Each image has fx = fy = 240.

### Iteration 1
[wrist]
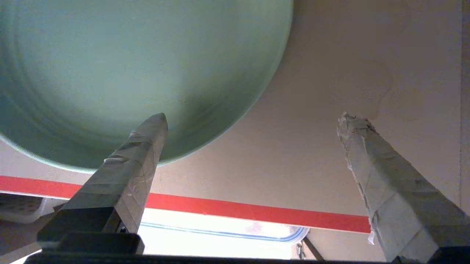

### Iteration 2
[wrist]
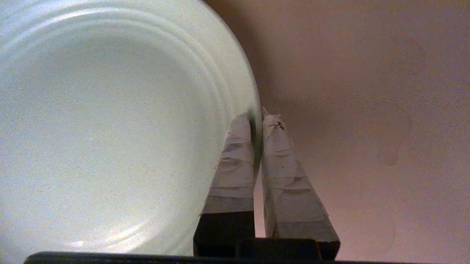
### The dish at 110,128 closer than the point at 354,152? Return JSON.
{"answer": false}

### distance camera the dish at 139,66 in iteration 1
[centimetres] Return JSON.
{"answer_cm": 16}

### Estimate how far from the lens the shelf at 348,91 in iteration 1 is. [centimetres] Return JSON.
{"answer_cm": 15}

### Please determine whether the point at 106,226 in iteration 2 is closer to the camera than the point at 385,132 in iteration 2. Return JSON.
{"answer": false}

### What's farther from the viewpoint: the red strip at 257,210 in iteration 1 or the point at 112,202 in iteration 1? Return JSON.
{"answer": "red strip at 257,210 in iteration 1"}

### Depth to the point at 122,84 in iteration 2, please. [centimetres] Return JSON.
{"answer_cm": 16}

